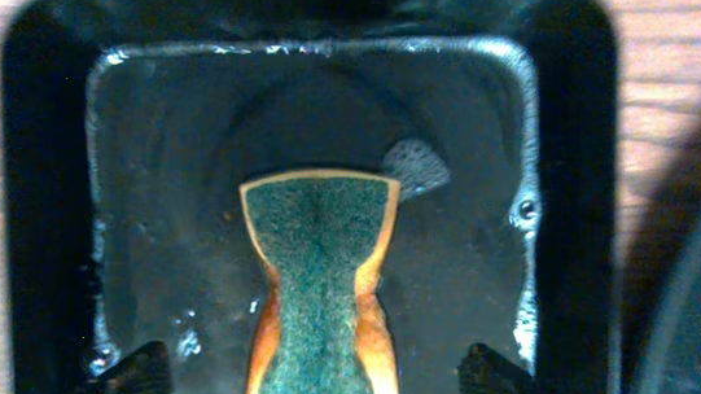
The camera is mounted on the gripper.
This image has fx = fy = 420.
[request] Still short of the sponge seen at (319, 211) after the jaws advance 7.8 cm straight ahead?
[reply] no
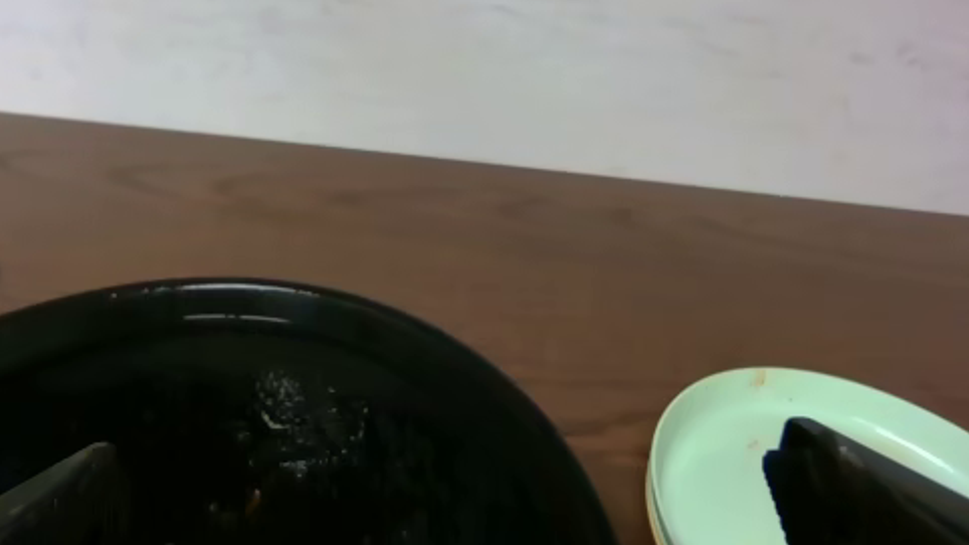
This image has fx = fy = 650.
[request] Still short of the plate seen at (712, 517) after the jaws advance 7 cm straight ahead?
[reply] yes
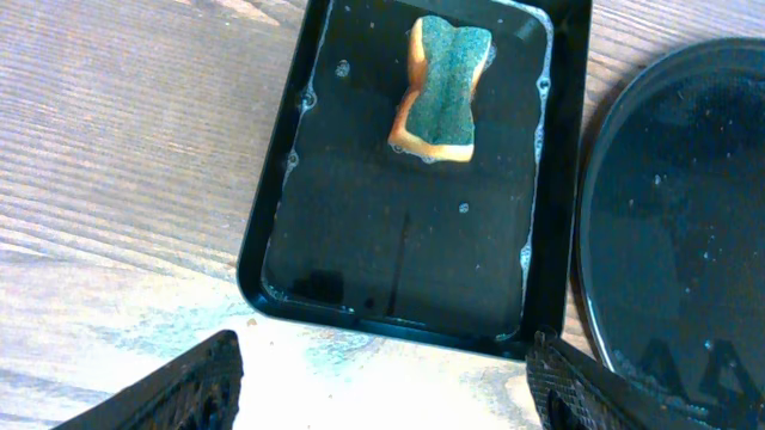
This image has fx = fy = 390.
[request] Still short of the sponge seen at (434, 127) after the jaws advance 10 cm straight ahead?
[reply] yes
